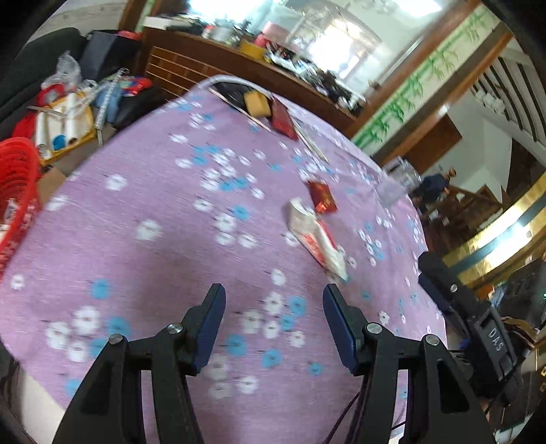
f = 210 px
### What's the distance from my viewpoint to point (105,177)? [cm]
approx. 18.8cm

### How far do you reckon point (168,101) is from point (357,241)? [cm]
approx. 107.6cm

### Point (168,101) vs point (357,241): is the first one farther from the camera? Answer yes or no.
yes

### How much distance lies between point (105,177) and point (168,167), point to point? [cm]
approx. 9.0cm

